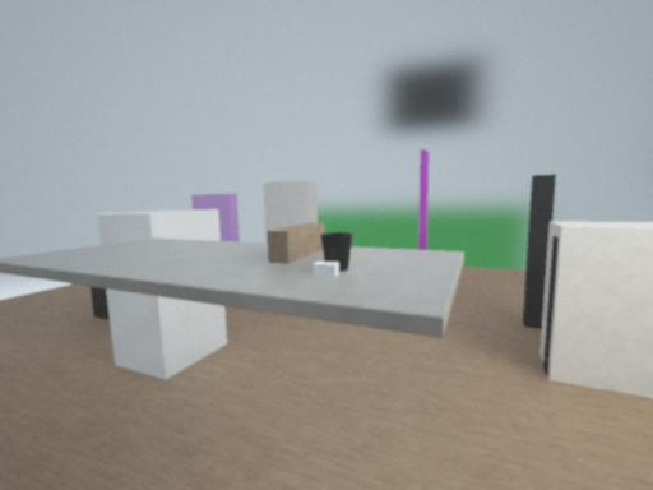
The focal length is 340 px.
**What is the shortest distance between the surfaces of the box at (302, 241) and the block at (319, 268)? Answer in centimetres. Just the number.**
13.1

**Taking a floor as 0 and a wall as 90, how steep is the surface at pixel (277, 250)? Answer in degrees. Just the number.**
90

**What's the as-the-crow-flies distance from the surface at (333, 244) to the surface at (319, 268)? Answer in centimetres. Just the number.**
6.1

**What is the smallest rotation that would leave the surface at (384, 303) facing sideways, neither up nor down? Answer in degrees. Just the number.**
89

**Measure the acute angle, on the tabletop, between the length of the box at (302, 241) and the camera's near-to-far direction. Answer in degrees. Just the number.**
21

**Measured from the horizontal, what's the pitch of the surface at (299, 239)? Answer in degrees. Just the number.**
90

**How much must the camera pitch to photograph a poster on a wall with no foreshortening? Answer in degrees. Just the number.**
8

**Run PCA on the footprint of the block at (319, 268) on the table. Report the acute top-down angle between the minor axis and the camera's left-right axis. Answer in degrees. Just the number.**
72

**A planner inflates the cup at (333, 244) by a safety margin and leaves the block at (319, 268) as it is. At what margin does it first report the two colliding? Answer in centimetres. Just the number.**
1.4

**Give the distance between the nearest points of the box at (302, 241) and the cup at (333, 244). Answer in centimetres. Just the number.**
10.5

